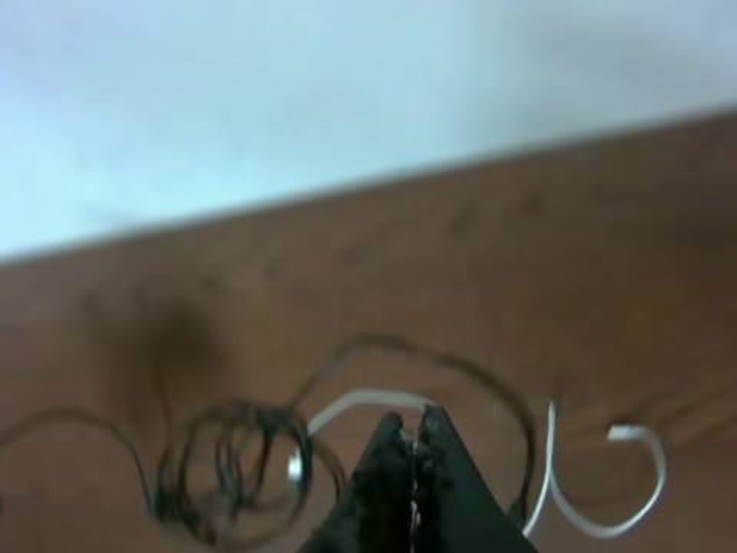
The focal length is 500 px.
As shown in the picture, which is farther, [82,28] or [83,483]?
[83,483]

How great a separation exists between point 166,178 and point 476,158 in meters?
0.396

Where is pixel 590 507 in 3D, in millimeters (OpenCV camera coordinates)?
(198, 206, 430)

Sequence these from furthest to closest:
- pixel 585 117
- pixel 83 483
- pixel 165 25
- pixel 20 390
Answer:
pixel 20 390 > pixel 83 483 > pixel 585 117 > pixel 165 25

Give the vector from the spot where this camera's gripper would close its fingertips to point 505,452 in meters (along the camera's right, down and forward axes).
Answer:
(0.127, 0.135, 0.376)

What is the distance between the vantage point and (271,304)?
62.4 centimetres

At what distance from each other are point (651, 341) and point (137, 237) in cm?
68.3

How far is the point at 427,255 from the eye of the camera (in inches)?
22.95

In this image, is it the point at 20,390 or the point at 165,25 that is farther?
the point at 20,390

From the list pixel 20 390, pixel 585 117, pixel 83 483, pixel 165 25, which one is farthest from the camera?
pixel 20 390

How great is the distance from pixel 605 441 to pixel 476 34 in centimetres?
39.8

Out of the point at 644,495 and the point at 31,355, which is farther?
the point at 31,355

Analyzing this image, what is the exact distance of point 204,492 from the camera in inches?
21.80

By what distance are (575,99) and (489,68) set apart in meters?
0.112

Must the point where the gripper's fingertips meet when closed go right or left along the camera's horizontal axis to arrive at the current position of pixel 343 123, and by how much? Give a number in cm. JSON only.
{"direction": "left", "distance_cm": 3.3}

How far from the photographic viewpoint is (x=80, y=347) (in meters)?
0.695

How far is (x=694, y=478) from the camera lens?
41.3cm

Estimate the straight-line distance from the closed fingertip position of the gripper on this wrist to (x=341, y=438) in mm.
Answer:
456

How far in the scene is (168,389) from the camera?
0.624 metres

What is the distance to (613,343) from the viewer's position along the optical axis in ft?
1.569

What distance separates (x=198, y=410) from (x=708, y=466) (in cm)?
52.8

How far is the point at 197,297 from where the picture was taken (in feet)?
2.188

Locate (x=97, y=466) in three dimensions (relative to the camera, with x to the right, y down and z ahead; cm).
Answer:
(-32.1, 22.5, 61.1)

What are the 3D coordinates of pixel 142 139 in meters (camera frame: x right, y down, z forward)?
(-0.258, -0.158, 0.586)

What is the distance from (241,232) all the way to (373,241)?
0.632 ft

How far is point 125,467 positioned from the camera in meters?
0.598

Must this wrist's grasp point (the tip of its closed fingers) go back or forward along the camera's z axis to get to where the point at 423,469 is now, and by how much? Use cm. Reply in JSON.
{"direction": "back", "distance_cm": 2.5}
